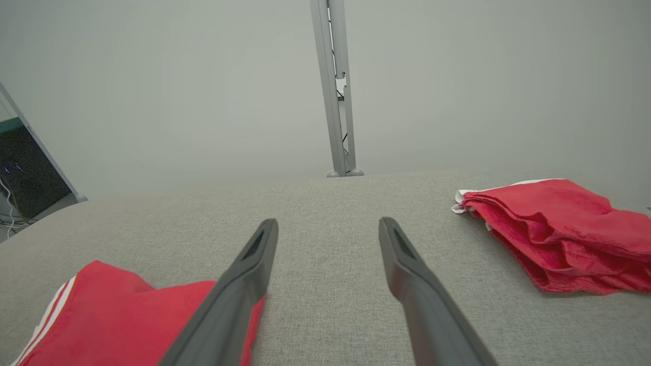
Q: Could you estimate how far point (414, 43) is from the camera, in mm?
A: I'd say 529 mm.
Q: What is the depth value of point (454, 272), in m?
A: It's about 0.228 m away.
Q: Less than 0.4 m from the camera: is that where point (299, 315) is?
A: yes
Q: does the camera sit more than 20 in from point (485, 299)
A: no
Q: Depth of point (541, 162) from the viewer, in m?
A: 0.619 m from the camera.
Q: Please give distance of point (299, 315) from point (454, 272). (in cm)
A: I'd say 14.5 cm.
